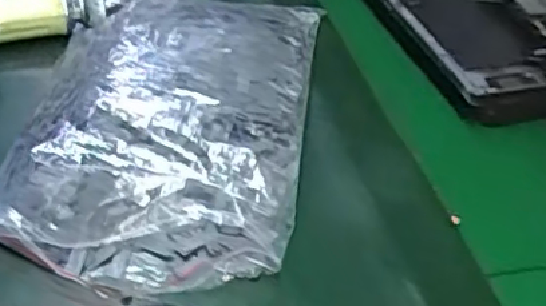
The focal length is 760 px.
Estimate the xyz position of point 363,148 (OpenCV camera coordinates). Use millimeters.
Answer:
(63, -3, 533)

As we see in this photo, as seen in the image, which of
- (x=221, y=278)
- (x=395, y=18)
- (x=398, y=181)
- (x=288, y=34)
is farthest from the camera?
(x=395, y=18)

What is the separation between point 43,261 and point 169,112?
124 mm

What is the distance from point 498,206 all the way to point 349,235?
0.479ft

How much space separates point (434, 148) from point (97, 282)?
0.280 m

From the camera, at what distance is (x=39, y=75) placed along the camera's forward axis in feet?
1.852

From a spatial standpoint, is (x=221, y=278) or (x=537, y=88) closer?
(x=221, y=278)

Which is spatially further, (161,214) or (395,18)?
(395,18)

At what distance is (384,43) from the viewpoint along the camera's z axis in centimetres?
62.9

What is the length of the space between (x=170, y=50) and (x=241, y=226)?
155 mm

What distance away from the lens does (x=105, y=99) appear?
47.9cm

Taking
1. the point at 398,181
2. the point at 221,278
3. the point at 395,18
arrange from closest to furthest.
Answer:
the point at 221,278, the point at 398,181, the point at 395,18

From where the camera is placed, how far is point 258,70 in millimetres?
521

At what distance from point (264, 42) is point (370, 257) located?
17.9 cm

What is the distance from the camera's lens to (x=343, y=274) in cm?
44.3

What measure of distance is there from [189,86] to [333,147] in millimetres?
111

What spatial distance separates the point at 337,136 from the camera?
1.769 ft

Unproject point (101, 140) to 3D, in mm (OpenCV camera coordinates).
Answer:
(-105, -7, 458)

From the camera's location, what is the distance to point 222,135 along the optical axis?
476 millimetres

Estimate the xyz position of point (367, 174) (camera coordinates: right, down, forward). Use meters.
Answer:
(0.063, 0.014, 0.511)

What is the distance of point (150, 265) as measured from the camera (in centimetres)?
43.2

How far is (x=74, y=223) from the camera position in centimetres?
42.2

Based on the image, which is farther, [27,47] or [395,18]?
[395,18]
